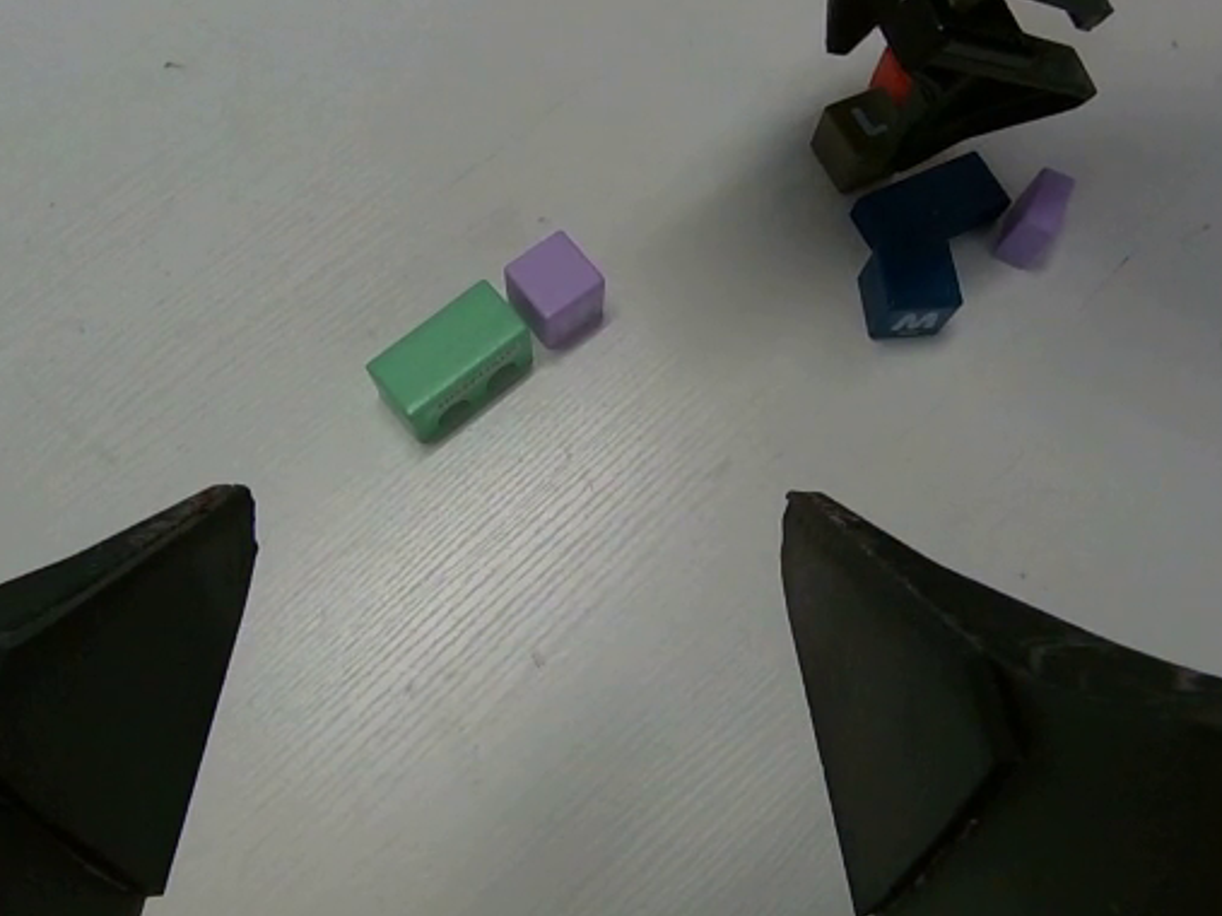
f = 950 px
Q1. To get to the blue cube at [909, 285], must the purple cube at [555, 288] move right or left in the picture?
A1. Right

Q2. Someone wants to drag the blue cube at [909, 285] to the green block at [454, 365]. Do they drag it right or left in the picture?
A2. Left

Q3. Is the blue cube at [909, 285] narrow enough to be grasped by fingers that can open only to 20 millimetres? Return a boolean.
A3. False

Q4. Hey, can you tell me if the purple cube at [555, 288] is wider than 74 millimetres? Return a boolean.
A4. False

